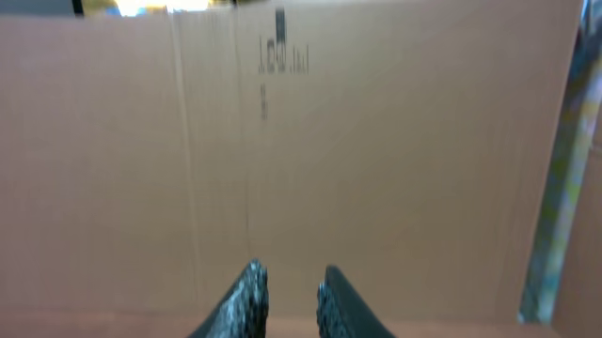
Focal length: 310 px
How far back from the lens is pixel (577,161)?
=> That's 641 millimeters.
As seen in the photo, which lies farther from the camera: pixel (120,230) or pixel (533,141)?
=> Pixel (120,230) is further away.
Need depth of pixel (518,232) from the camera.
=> Pixel (518,232) sits about 693 millimeters away.
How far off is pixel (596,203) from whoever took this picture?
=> Close to 614 millimeters.
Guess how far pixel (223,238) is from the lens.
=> About 763 millimeters.
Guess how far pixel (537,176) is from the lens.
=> 660 millimeters, roughly.
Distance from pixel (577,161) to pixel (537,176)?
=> Roughly 78 millimeters in a straight line.
